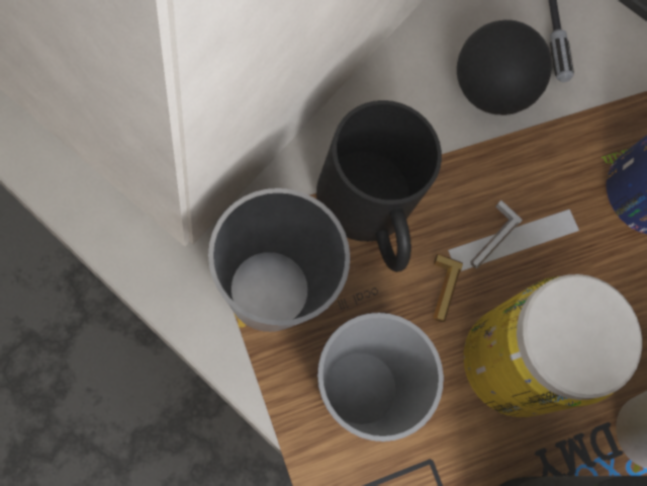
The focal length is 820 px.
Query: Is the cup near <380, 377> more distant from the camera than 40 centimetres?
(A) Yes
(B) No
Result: (A) Yes
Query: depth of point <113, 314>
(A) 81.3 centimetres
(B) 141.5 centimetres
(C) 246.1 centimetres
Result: (B) 141.5 centimetres
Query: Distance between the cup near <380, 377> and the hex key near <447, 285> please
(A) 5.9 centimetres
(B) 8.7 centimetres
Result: (B) 8.7 centimetres
